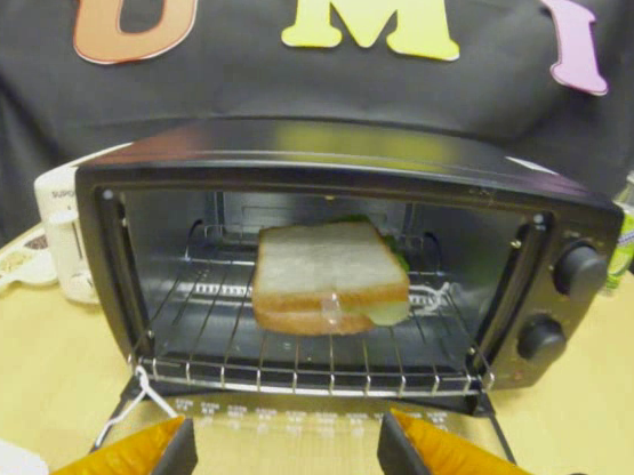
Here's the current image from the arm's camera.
Question: how far away is pixel (x=32, y=142) from the black toaster oven at (x=346, y=172)
(in cm)
Answer: 77.9 cm

Question: Between the cup at (x=62, y=234) and the small dish at (x=22, y=264), how far is it, in cm?
Answer: 17.7 cm

Question: I want to know how far pixel (x=32, y=142) is from the camera. (in cm)
Answer: 59.0 cm

Question: Work out how far the cup at (x=62, y=234) is from the camera's viewpoint. (in cm)
Answer: 27.9 cm

Question: Estimate depth: the black toaster oven at (x=346, y=172). (in cm)
Answer: 16.7 cm

Question: The small dish at (x=22, y=264) vs pixel (x=414, y=437): is the first one nearer the camera?
Answer: no

Question: camera to pixel (x=167, y=83) distance pls
(in cm)
Answer: 59.3 cm

Question: I need to know: is pixel (x=146, y=281) nearer the camera than pixel (x=314, y=37) is?
Answer: yes

